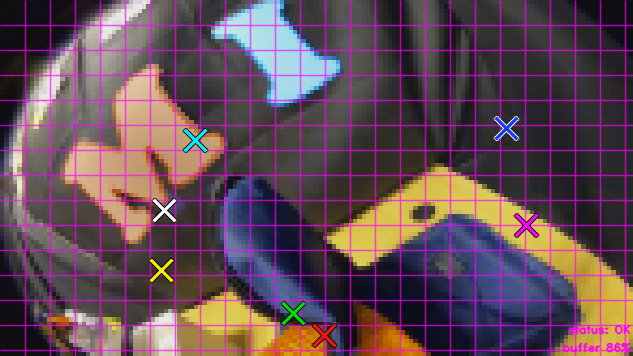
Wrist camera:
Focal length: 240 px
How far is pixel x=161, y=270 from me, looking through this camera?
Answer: That's 478 mm.
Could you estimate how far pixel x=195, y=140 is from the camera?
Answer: Somewhere near 387 mm.
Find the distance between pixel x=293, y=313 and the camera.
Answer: The depth is 88 mm.
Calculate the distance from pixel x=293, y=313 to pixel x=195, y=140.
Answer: The distance is about 401 mm.
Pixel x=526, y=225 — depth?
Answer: 238 mm.
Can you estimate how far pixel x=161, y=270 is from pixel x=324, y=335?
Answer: Looks like 619 mm.
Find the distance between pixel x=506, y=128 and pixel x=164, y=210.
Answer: It's about 840 mm.
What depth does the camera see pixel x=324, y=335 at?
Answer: I'd say 82 mm.
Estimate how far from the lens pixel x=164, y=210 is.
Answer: 413 mm, roughly.
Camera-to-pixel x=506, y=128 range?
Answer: Close to 430 mm.
